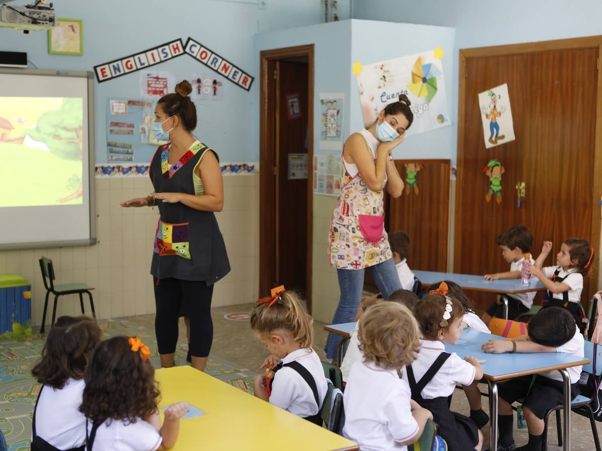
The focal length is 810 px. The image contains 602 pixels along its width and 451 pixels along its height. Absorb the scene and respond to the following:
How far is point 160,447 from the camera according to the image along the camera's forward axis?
6.74ft

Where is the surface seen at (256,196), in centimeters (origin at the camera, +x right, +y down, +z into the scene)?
(-39, -26, 705)

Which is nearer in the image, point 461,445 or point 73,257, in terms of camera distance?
point 461,445

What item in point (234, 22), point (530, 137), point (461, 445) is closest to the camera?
point (461, 445)

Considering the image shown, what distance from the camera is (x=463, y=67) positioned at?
618 centimetres

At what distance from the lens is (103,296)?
252 inches

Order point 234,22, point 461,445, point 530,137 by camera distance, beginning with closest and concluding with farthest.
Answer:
point 461,445, point 530,137, point 234,22

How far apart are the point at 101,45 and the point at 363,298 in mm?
2984

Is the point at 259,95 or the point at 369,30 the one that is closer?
the point at 369,30

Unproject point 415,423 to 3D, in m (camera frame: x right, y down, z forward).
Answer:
(0.33, 0.57, 2.33)

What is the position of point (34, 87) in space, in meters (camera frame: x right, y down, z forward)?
(-1.94, -1.00, 5.90)

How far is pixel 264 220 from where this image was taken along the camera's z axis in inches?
277

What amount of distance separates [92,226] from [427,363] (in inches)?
161

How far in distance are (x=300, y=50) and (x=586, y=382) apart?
384cm

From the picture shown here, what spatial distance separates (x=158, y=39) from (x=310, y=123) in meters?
1.39

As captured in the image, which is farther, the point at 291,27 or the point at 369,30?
the point at 291,27

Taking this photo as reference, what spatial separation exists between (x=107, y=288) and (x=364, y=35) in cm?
279

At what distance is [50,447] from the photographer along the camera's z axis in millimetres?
2240

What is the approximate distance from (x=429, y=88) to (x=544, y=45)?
92cm

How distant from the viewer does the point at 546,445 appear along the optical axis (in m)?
3.35

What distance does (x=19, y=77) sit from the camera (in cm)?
582

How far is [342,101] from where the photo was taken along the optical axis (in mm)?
5933

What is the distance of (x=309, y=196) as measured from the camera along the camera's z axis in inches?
251
